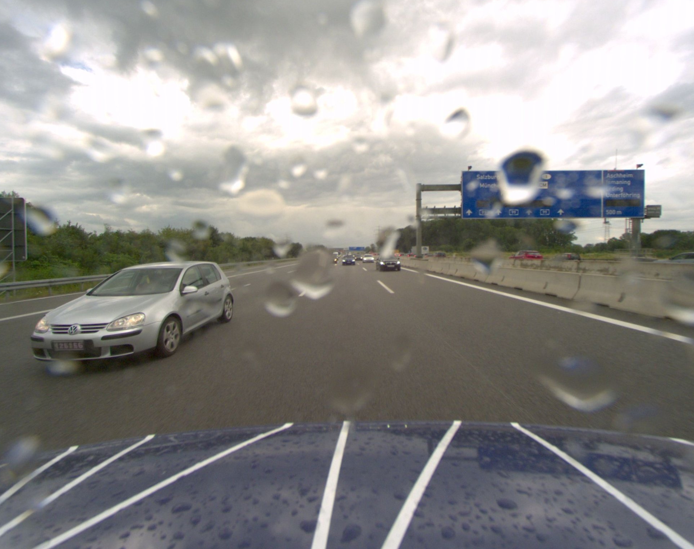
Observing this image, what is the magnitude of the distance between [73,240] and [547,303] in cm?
4560

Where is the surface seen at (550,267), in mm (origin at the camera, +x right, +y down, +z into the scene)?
(11023, -405, 17722)

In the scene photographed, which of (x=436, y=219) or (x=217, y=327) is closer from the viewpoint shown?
(x=217, y=327)

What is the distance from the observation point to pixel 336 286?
16769mm

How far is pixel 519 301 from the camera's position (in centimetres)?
1020

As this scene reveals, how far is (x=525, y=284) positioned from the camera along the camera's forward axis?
12.2m

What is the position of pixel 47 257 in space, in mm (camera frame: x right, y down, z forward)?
(-25979, -1493, 28300)

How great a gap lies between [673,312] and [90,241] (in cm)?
4970

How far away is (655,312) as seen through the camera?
22.9 feet

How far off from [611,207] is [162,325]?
4823 cm

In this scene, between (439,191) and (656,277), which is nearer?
(656,277)

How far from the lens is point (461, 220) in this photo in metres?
38.4

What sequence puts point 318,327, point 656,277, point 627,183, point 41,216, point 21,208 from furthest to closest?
point 41,216 > point 627,183 > point 21,208 > point 656,277 > point 318,327

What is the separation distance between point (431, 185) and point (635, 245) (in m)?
26.4

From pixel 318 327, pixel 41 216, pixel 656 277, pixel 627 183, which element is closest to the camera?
pixel 318 327

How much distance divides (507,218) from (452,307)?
33.9 metres

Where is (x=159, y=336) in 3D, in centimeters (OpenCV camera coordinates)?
(-281, 92, 493)

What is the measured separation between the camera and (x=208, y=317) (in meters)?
6.61

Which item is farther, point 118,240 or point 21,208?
point 118,240

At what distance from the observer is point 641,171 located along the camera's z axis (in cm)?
3771

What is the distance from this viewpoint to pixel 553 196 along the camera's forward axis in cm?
3814

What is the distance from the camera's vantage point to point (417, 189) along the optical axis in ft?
132

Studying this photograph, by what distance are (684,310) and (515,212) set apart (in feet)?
116
